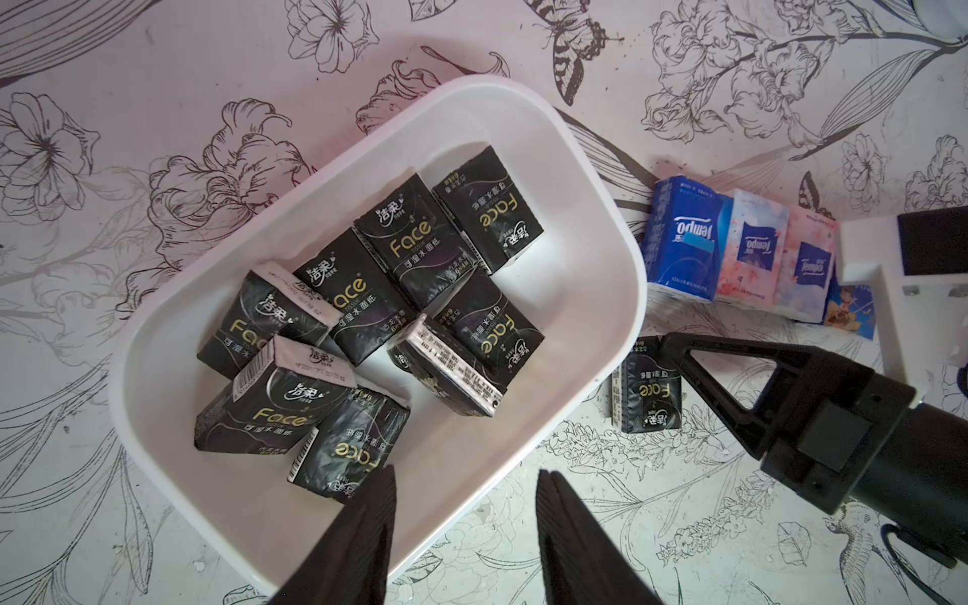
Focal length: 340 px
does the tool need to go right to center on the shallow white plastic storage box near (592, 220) Yes
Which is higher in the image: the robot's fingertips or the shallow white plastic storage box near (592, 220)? The shallow white plastic storage box near (592, 220)
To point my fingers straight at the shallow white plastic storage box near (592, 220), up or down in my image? Up
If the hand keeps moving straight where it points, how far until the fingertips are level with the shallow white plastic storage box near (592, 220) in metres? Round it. ~0.13 m
